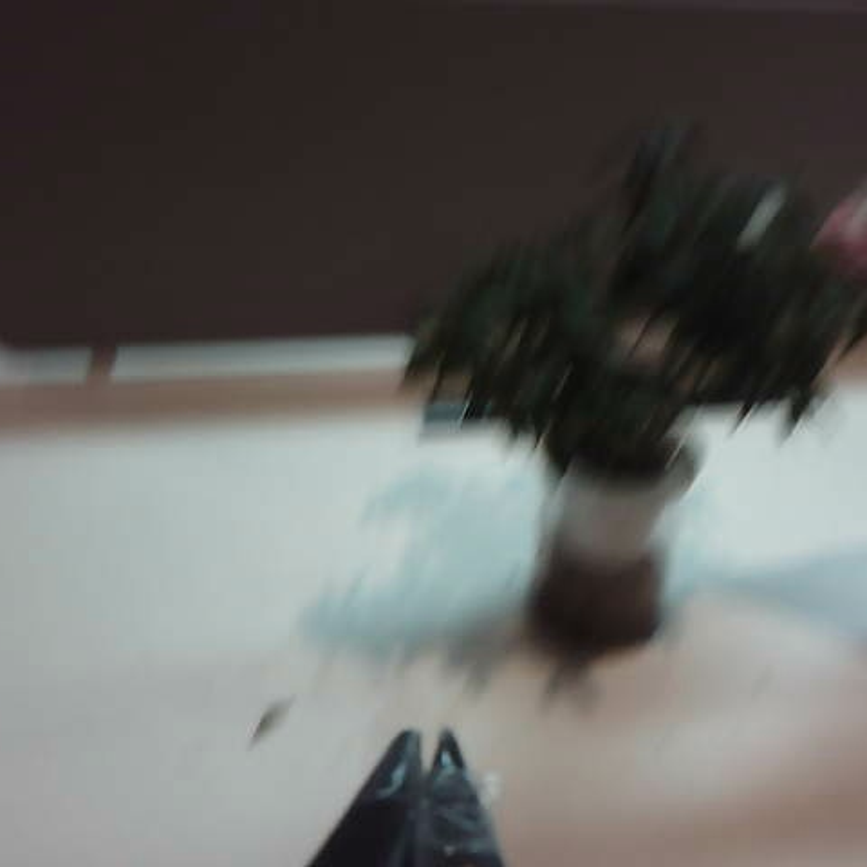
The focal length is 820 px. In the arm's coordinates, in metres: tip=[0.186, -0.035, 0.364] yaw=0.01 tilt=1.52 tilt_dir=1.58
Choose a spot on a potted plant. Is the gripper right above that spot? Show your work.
Potted plant: pixel (627, 416)
Spot straight below the gripper: below the picture
Error right in the picture ≈ 0.071 m
Error up in the picture ≈ 0.307 m
Picture right, in the arm's axes = (cos(yaw), sin(yaw)) = (cos(0.01), sin(0.01)) = (1.000, 0.010)
Picture up, in the arm's axes = (-sin(yaw), cos(yaw)) = (-0.010, 1.000)
Move = error right × picture right + error up × picture up = 0.071 × (1.000, 0.010) + 0.307 × (-0.010, 1.000) = (0.068, 0.308) m
Target = tip + move = (0.186, -0.035) + (0.068, 0.308) = (0.254, 0.273) m
Distance to move = √(0.068² + 0.308²) = 0.315 m
Lined up (within 0.02 m)? 0.315 ≥ 0.02, so no
